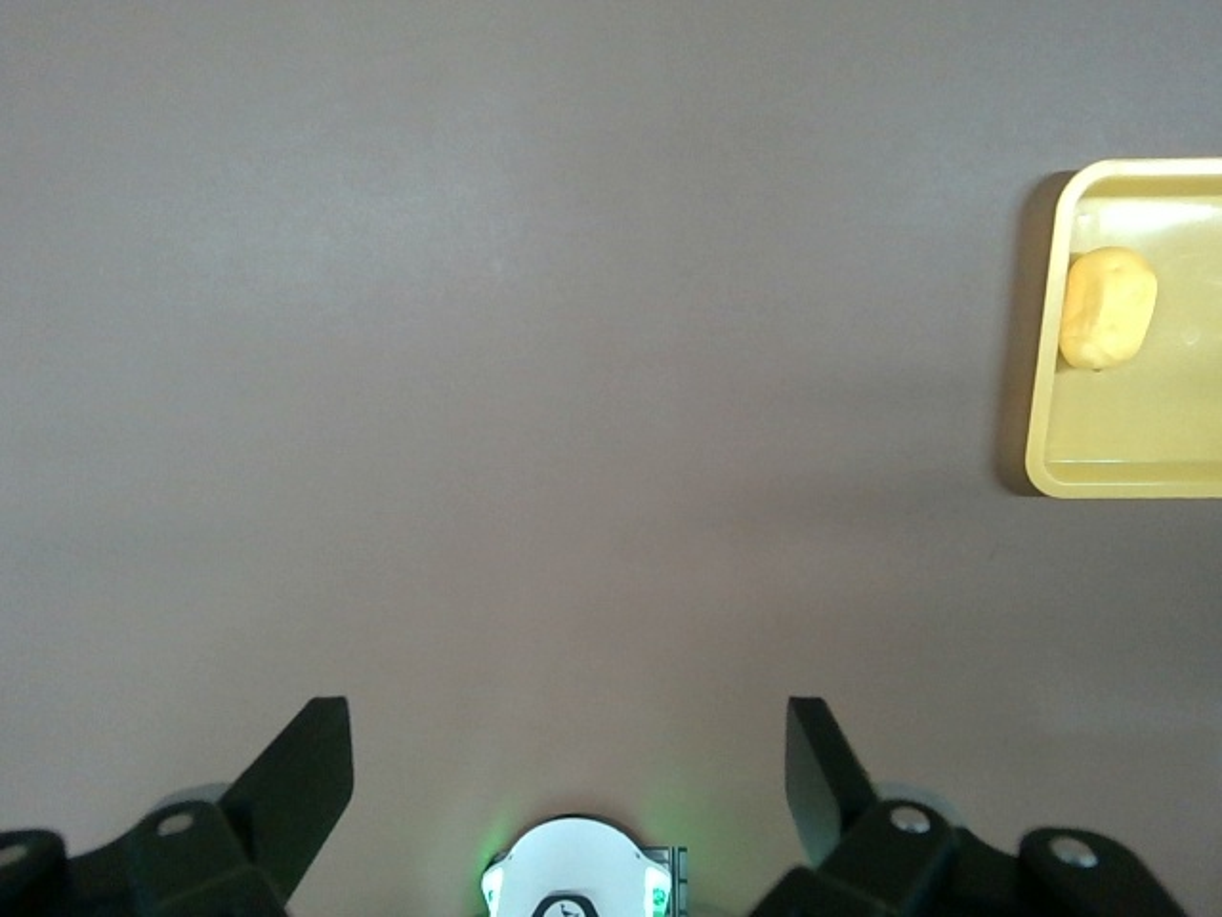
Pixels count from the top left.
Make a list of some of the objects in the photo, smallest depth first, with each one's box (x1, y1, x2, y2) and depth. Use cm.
- yellow potato: [1060, 246, 1157, 369], 55.4 cm
- yellow plastic tray: [1025, 159, 1222, 499], 61.7 cm
- white robot device: [481, 816, 674, 917], 70.2 cm

